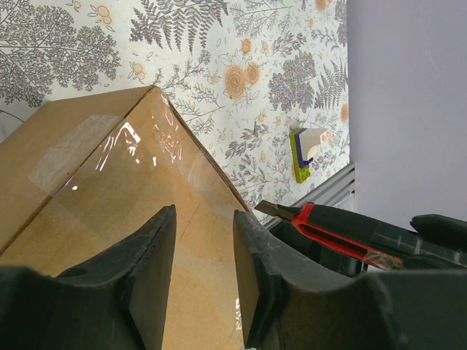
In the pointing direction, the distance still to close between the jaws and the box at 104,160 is 1.9 cm.
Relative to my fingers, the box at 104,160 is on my left.
